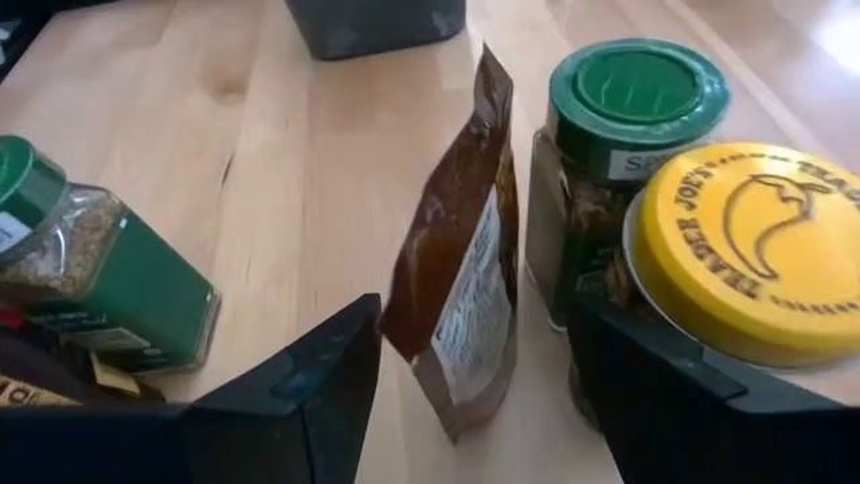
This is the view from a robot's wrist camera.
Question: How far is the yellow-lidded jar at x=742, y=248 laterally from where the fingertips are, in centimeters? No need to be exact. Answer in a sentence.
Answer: The left-right offset of the yellow-lidded jar at x=742, y=248 with respect to the end effector is 5 centimeters right.

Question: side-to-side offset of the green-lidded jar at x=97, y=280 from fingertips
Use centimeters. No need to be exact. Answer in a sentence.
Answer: The arm's lateral step to align the jaws with the green-lidded jar at x=97, y=280 is 12 centimeters left.

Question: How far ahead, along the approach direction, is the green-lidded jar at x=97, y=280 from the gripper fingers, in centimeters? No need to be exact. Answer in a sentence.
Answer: The fingertips would draw even with the green-lidded jar at x=97, y=280 after a forward move of 4 centimeters.

